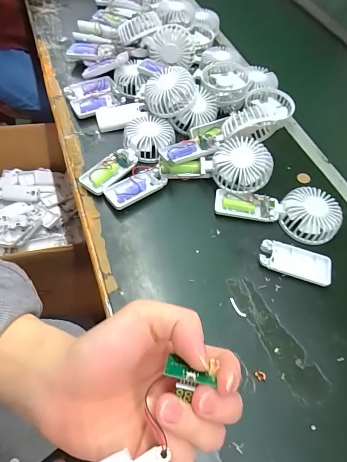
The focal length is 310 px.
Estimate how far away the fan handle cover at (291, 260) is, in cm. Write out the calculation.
Opposite edges: (260, 250), (331, 273)
True size ≈ 10.4 cm
Size in pixels = √((331 - 260)² + (273 - 250)²) = 75 px
Distance = focal length × true size / size in pixels = 310 × 10.4 / 75 = 43.0 cm
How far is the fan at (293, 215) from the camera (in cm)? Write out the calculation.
Opposite edges: (217, 189), (339, 230)
True size ≈ 18.9 cm
Size in pixels = √((339 - 217)² + (230 - 189)²) = 129 px
Distance = focal length × true size / size in pixels = 310 × 18.9 / 129 = 45.4 cm
